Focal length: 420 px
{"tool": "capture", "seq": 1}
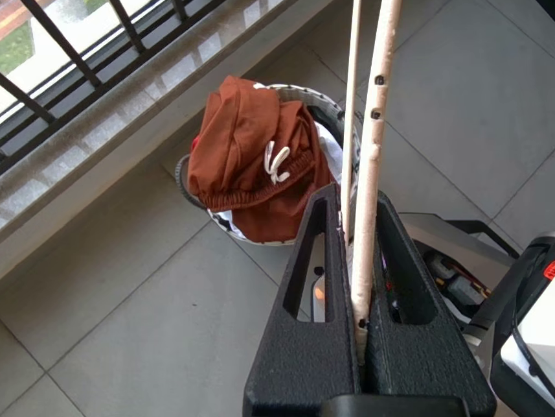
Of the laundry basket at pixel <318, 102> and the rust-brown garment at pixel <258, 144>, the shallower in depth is the rust-brown garment.
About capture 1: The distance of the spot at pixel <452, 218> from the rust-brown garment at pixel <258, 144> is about 0.8 m.
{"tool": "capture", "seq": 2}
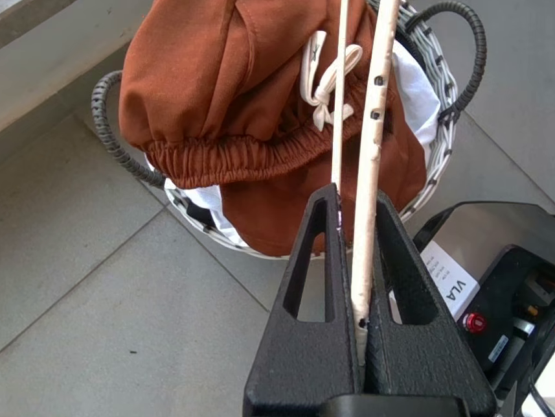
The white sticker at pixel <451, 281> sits 0.6 m from the camera.
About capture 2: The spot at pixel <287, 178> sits 0.4 m from the camera.
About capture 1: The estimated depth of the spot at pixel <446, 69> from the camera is 1.4 m.
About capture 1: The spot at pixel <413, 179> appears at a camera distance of 1.3 m.
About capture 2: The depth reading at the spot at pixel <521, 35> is 1.0 m.
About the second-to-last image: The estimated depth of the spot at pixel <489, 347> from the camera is 0.4 m.
